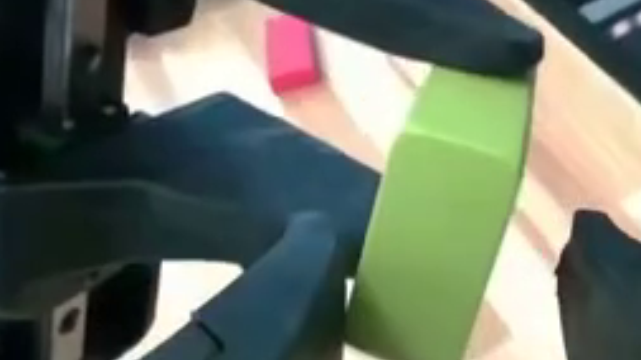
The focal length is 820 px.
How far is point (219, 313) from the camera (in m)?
0.075
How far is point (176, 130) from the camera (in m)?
0.154
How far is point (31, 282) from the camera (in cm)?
13.7
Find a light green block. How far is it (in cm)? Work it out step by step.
Position in the image: (442, 221)
Edge pixels: (379, 194), (506, 230)
Span in pixels = √((506 - 379)² + (230 - 194)²) = 132 px
Physical span ≈ 1.5 cm
Distance from the camera = focal length · physical span / span in pixels = 820 · 1.5 / 132 = 9.3 cm
